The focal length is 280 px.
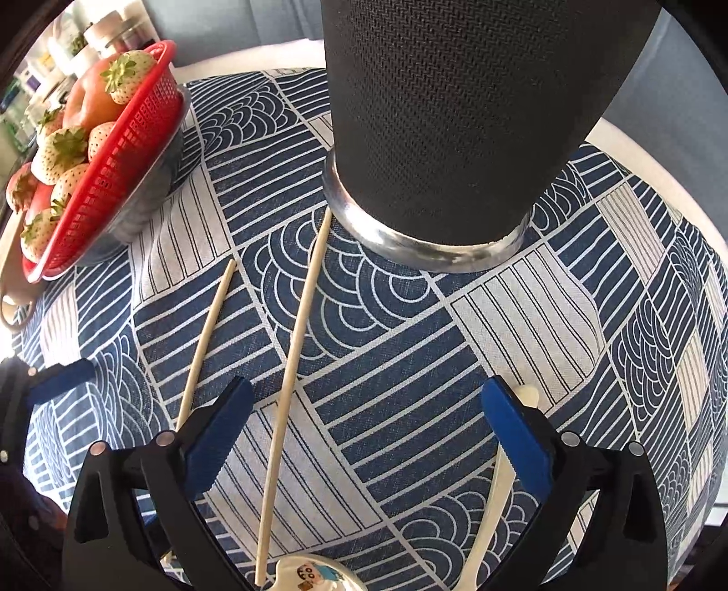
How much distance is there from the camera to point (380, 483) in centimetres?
10.1

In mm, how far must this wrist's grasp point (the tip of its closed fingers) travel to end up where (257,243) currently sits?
86

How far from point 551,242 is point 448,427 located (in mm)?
115

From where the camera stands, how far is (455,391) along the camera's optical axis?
0.112m

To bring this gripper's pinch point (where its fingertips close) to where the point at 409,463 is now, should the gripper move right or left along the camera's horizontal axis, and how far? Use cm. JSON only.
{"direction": "right", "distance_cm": 1.8}

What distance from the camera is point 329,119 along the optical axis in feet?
0.517

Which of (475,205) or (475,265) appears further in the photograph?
(475,265)

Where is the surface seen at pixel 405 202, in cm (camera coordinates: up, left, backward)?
(3.7, -1.6, -9.8)

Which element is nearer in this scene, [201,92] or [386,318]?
[386,318]

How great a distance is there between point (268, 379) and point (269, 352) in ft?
0.040

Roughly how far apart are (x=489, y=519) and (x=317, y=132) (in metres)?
0.236

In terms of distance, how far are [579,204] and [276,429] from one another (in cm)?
22.1

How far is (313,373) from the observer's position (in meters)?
0.115

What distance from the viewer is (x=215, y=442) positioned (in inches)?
2.95

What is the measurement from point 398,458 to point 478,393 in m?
0.045

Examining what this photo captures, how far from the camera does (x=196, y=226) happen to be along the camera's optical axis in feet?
0.446

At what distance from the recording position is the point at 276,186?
0.142m

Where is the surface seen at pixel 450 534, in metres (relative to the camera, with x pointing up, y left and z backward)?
(-0.108, -0.041, -0.092)

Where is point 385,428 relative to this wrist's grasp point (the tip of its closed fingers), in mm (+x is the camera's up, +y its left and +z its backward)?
(-16, -8, 21)

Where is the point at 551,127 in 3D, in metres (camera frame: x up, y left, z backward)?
(0.047, -0.050, -0.051)

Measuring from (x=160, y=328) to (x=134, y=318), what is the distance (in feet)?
0.082

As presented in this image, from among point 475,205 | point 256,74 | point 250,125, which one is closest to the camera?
point 475,205

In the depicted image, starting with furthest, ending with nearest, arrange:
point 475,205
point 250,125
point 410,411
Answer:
1. point 250,125
2. point 410,411
3. point 475,205

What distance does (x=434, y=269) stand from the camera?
124 millimetres

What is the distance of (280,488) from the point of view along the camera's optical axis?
10.0cm

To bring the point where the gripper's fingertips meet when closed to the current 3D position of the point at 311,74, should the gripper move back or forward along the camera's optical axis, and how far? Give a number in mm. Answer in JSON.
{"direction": "forward", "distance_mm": 48}

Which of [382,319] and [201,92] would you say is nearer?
[382,319]
